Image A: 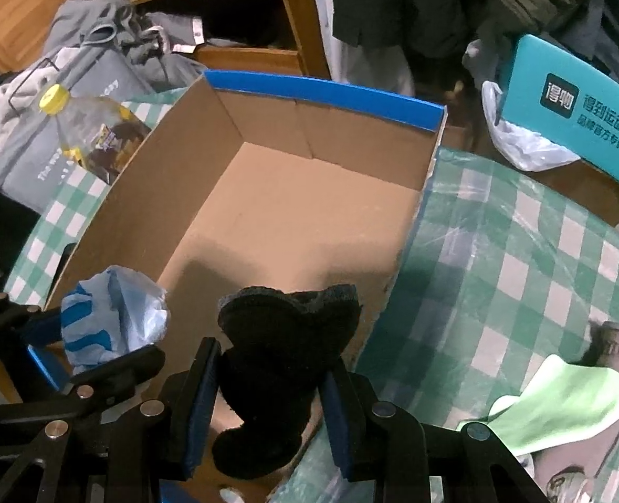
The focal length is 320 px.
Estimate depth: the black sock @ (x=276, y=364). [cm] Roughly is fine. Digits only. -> 10
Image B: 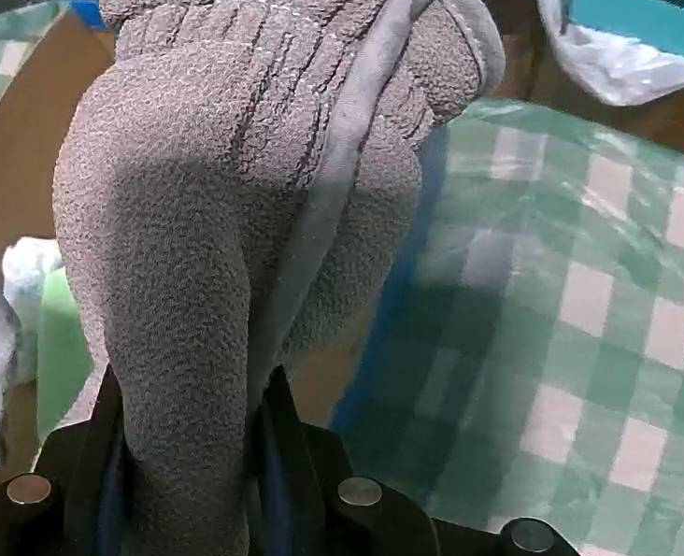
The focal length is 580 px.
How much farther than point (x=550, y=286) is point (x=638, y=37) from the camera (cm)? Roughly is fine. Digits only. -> 11
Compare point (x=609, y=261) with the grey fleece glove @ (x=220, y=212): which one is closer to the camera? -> grey fleece glove @ (x=220, y=212)
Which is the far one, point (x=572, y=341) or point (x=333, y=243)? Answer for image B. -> point (x=572, y=341)
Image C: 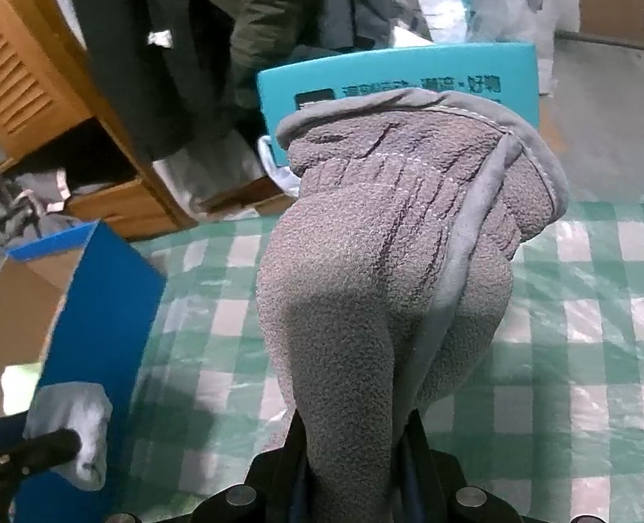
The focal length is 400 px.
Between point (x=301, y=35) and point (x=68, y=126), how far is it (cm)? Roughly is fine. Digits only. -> 60
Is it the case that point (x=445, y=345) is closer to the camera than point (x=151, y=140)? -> Yes
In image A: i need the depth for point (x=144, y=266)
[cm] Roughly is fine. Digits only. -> 29
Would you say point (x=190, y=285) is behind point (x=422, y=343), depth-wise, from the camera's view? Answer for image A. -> Yes
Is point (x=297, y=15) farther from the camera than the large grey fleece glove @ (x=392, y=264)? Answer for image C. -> Yes
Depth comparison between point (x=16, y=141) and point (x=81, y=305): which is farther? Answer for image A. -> point (x=16, y=141)
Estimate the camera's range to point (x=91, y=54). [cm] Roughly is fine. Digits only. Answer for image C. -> 52
